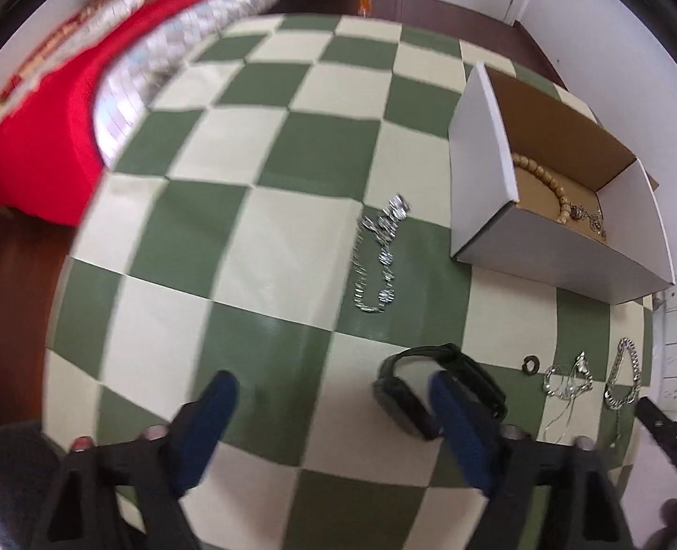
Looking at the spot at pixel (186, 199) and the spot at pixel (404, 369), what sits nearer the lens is the spot at pixel (404, 369).
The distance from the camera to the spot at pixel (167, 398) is 0.142 m.
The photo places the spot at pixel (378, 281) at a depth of 0.166 m.
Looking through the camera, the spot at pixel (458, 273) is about 0.169 m away.
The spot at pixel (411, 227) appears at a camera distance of 0.177 m.
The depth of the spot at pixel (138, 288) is 0.161 m.
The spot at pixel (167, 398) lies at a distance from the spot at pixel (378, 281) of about 0.149 m.
